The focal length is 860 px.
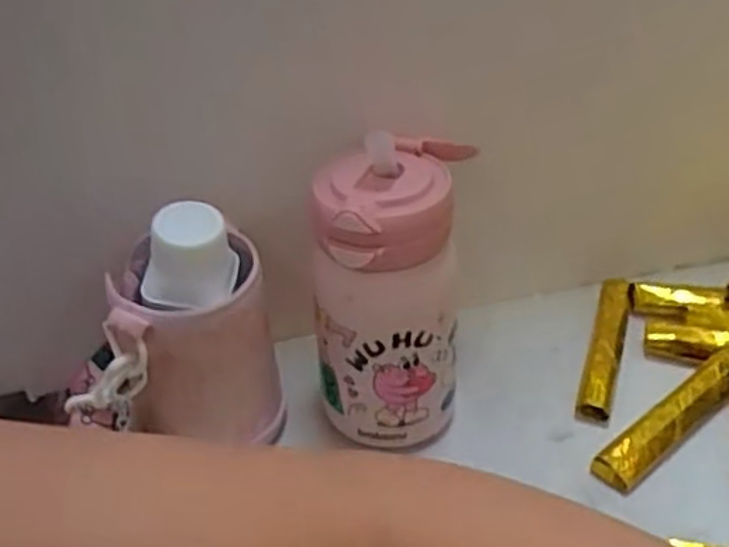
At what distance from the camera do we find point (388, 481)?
12.18 inches

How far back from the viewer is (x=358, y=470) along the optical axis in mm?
310

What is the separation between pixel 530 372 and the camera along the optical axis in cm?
58.1

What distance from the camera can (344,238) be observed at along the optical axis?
43.7cm

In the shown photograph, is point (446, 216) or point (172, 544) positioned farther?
point (446, 216)

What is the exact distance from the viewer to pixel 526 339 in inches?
23.84

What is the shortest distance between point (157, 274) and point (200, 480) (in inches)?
7.26

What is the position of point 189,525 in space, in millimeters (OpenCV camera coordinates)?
(-56, 80, 270)

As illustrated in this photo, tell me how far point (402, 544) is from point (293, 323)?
30.4cm

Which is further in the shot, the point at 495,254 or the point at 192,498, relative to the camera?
the point at 495,254

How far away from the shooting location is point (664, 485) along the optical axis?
0.51m

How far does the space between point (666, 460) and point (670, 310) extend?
139 mm

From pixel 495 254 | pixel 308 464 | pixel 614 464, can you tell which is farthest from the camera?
pixel 495 254

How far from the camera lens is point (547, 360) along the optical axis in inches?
23.11

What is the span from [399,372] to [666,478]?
0.566 ft

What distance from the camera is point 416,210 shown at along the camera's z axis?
434 millimetres

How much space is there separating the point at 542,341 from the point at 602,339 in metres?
0.04

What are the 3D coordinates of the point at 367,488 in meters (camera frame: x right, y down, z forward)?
(0.001, 0.076, 0.305)

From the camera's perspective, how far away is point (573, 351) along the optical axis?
1.919 feet

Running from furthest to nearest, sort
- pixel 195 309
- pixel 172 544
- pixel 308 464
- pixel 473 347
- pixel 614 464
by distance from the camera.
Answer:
pixel 473 347, pixel 614 464, pixel 195 309, pixel 308 464, pixel 172 544

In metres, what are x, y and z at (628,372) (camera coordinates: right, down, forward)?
(0.178, 0.067, 0.590)

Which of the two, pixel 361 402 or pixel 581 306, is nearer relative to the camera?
pixel 361 402

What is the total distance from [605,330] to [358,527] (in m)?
0.33
